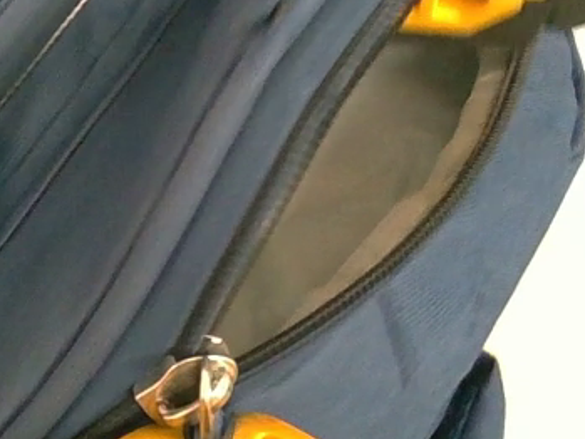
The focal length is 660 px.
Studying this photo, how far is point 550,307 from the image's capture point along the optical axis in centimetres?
35.1

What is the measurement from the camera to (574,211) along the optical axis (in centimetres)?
38.8

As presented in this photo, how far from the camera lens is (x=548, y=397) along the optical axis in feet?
1.072

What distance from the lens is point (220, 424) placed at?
0.276 feet

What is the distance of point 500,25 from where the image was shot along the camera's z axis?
0.140 meters

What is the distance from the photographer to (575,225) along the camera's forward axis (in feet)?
1.263

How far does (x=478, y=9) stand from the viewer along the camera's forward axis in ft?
0.437
